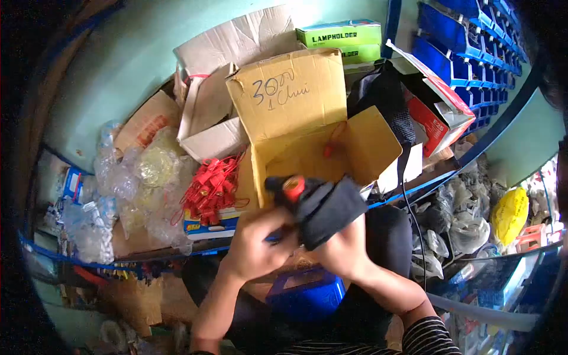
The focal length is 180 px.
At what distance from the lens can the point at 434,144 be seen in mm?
328

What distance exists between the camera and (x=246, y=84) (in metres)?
0.249

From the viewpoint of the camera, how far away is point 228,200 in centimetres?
32.9

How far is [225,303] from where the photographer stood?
0.225 meters

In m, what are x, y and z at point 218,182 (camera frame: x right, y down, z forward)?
(-0.143, 0.000, 0.325)

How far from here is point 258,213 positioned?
196 mm

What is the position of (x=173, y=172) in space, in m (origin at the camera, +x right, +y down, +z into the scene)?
(-0.282, -0.024, 0.359)

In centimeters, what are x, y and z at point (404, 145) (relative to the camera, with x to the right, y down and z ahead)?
(19.3, -6.5, 27.0)

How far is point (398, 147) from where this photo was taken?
24.5 cm

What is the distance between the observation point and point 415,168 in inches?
13.81

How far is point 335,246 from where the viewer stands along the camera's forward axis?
0.177 meters

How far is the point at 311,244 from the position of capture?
0.167 meters
